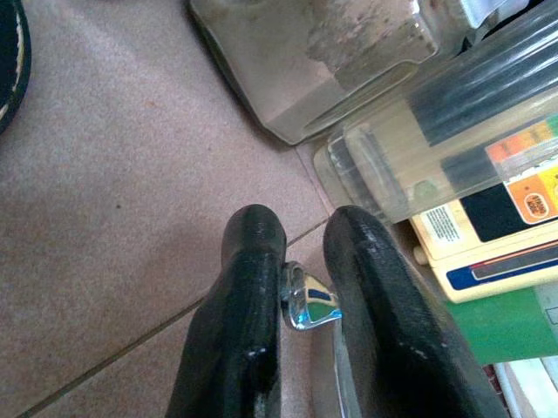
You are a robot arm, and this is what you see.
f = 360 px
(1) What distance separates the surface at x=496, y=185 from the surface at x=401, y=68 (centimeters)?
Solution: 14.4
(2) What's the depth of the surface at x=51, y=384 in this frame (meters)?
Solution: 0.095
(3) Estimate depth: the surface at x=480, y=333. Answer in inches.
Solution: 11.3
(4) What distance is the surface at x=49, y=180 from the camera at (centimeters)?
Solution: 11.5
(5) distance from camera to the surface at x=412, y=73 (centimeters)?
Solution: 18.1
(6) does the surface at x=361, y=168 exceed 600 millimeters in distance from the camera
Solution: no
